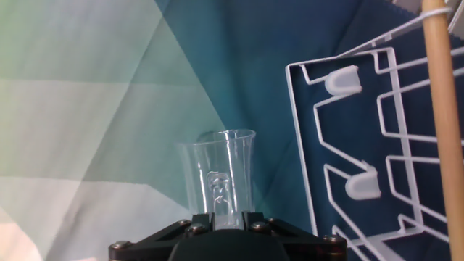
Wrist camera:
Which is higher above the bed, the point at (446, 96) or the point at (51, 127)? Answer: The point at (446, 96)
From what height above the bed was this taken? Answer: Roughly 39.8 cm
